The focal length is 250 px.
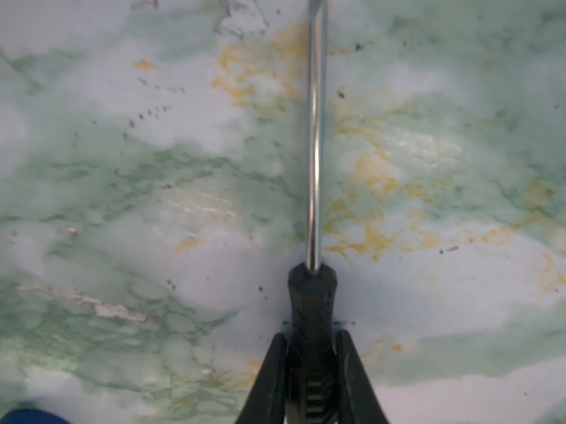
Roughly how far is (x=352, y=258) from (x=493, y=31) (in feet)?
0.23

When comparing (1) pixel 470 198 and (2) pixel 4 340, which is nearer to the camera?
(1) pixel 470 198

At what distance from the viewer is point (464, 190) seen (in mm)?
73

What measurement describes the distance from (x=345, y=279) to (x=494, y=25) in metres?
0.08

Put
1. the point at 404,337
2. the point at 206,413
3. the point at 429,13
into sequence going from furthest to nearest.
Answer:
1. the point at 206,413
2. the point at 404,337
3. the point at 429,13

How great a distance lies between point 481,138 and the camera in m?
0.07

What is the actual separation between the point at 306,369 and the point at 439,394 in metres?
0.07

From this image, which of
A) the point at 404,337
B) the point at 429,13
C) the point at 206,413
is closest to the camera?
the point at 429,13

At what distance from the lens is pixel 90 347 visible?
0.344ft

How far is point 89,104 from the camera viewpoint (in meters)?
0.07

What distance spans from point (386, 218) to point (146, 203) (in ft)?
0.25

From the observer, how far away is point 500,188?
7.2 cm

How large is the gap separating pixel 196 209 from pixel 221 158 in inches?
0.71

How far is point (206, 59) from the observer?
0.07 meters

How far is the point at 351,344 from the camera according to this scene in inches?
3.15

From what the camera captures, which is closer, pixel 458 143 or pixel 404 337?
pixel 458 143

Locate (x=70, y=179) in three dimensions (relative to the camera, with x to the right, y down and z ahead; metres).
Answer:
(-0.065, -0.009, 0.082)

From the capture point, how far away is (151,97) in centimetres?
7.2

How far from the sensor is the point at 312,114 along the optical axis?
6.6cm

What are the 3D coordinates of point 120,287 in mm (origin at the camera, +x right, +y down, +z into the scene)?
(-57, 25, 94)

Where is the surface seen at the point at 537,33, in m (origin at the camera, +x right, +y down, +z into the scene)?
(0.065, -0.043, 0.058)

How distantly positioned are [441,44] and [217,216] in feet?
0.26

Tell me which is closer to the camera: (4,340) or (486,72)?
(486,72)
